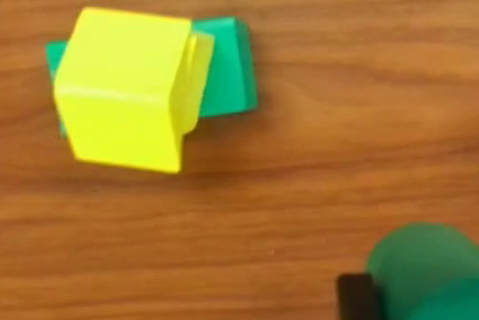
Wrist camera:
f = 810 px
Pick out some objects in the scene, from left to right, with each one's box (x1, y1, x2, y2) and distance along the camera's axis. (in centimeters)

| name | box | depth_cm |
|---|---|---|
| yellow block | [54, 8, 214, 173] | 20.4 |
| green block | [193, 18, 258, 118] | 25.0 |

